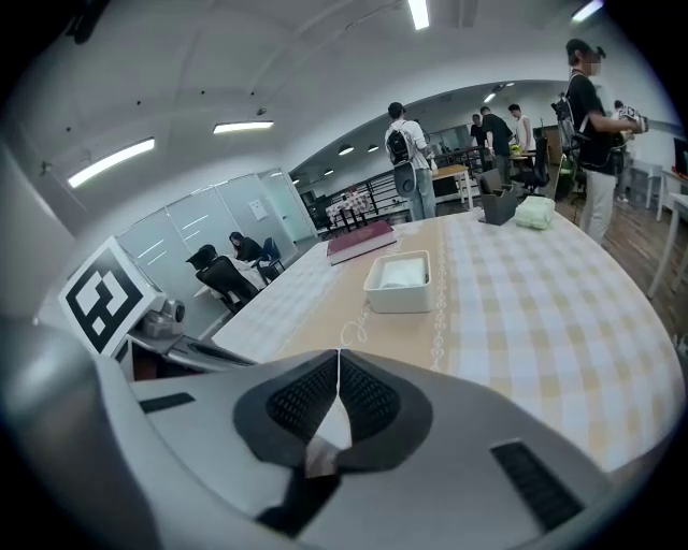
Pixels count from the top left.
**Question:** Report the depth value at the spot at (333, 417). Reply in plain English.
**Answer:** Depth: 19 cm.

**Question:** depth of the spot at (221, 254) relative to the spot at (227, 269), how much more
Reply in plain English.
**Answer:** The spot at (221, 254) is farther by 127 cm.

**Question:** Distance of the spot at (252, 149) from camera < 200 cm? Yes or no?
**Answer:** No.

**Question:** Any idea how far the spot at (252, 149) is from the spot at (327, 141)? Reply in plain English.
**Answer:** approx 191 cm

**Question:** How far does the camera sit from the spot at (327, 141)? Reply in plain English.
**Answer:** Its depth is about 325 cm.

